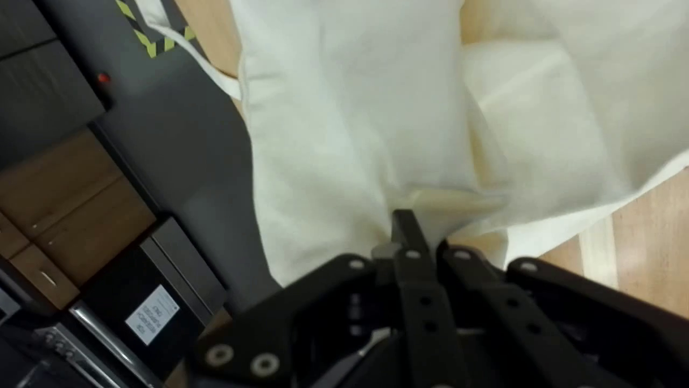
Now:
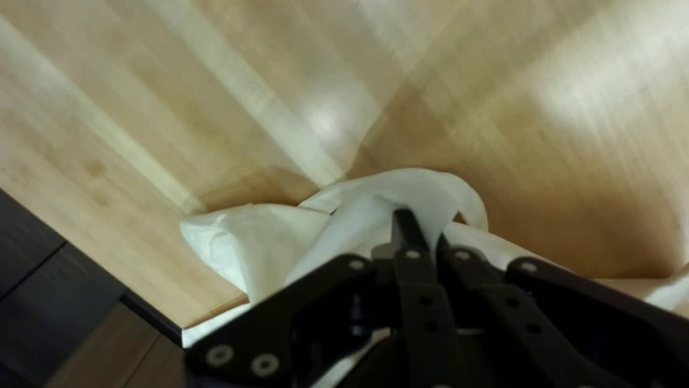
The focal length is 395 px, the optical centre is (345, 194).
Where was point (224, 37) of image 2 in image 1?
out of view
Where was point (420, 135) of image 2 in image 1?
out of view
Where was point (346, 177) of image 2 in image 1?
out of view
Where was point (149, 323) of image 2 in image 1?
[115, 161]
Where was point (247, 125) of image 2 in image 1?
out of view
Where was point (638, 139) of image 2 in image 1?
out of view
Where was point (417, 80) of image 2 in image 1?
out of view
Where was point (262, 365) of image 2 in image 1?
on the gripper
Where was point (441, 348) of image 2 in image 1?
on the gripper
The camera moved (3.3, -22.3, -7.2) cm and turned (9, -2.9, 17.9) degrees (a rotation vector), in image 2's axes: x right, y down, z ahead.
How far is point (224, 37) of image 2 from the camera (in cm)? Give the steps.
In image 1: out of view, so can't triangulate
Depth by eye ≈ 25.6 cm
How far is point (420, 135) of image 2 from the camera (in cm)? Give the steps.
In image 1: out of view, so can't triangulate
Depth by eye ≈ 26.2 cm
